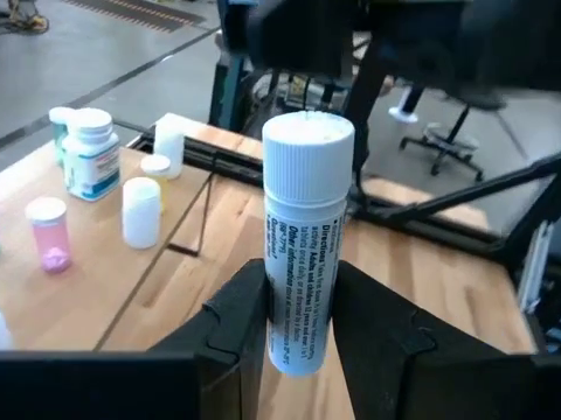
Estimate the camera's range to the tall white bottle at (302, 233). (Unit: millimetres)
about 85 millimetres
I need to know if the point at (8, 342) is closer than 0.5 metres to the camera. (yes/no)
yes
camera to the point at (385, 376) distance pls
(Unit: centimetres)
about 6.8 centimetres
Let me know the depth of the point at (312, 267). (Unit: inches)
about 3.6 inches
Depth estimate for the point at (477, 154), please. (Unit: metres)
about 3.173 metres
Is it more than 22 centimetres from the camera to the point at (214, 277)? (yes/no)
yes
